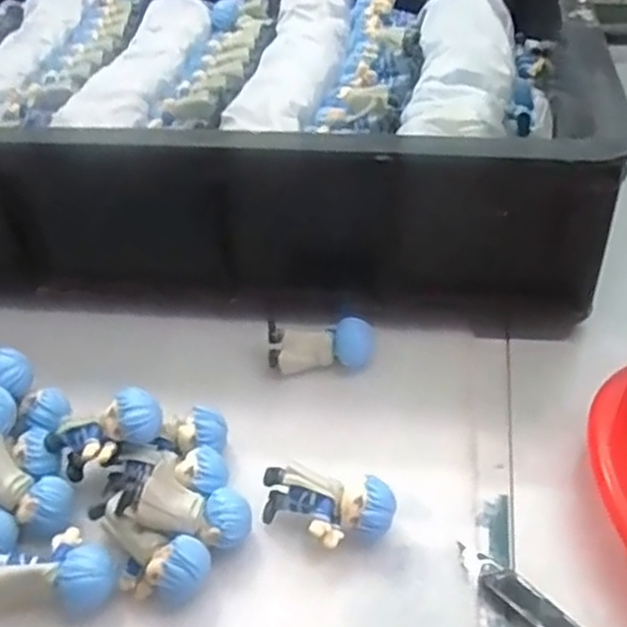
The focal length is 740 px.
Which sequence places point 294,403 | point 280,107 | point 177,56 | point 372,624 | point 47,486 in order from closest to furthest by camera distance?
point 372,624 < point 47,486 < point 294,403 < point 280,107 < point 177,56

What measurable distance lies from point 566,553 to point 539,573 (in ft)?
0.06

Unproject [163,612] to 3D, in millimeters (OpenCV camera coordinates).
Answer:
(-68, 137, 335)

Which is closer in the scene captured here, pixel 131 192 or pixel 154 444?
pixel 154 444

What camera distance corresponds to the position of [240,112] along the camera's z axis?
519 mm

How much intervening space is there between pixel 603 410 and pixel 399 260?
15.6cm

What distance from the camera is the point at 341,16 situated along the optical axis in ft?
2.11

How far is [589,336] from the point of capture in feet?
1.49

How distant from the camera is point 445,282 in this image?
469 mm

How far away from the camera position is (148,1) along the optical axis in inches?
27.76

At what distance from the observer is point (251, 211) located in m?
0.45

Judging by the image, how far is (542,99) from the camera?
53.4 cm

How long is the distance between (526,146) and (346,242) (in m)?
0.13

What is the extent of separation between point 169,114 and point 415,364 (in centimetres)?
24.2

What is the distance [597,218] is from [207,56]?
1.154 ft

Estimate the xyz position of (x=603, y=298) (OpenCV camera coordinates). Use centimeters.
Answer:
(18.5, -0.9, 47.4)

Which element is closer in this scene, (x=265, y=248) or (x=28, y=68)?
(x=265, y=248)

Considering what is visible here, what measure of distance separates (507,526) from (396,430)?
8.0 centimetres

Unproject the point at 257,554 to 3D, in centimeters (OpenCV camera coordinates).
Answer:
(-2.7, 11.6, 35.3)

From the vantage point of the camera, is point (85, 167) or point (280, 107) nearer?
point (85, 167)

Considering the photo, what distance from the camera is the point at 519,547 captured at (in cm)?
35.2

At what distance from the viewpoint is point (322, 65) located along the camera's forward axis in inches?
22.09

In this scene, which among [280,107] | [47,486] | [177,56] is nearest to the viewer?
[47,486]
